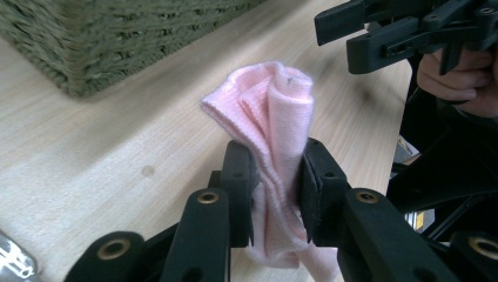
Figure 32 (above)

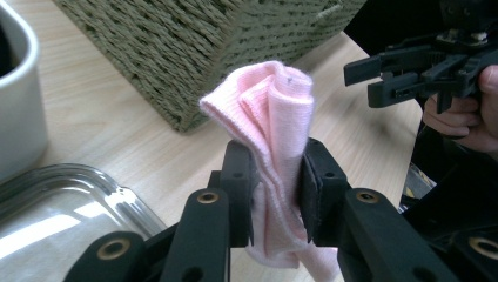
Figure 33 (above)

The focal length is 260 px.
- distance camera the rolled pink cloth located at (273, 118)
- About 8.4 centimeters from the camera.
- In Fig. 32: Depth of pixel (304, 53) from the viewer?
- Roughly 25.1 centimeters from the viewpoint.
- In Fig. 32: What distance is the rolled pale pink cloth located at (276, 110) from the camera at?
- It's about 8.2 centimeters away.
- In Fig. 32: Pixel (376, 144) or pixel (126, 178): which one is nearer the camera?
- Pixel (126, 178) is closer to the camera.
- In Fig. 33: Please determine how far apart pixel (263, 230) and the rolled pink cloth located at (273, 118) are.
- About 4.4 centimeters apart.
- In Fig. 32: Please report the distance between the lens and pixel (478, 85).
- About 20.1 centimeters.
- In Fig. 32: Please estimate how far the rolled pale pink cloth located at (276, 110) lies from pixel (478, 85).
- Estimated: 21.3 centimeters.
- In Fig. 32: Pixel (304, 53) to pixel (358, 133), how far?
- Estimated: 9.3 centimeters.
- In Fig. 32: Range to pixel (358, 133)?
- Roughly 23.8 centimeters.
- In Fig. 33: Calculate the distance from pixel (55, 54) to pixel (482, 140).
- They're about 40.2 centimeters apart.
